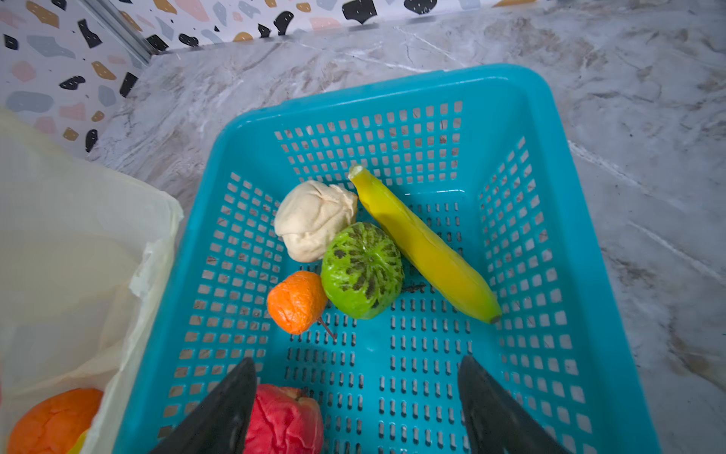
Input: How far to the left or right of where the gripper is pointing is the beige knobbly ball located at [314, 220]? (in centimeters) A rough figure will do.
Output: Left 4 centimeters
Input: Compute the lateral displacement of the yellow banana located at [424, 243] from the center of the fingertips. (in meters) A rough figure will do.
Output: Right 0.06 meters
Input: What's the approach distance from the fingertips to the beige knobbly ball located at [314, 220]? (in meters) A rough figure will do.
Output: 0.14 meters
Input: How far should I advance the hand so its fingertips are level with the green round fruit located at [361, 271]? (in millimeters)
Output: 91 millimeters
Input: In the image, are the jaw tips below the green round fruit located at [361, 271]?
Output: Yes
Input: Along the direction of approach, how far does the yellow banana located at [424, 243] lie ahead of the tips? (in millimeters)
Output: 127 millimeters
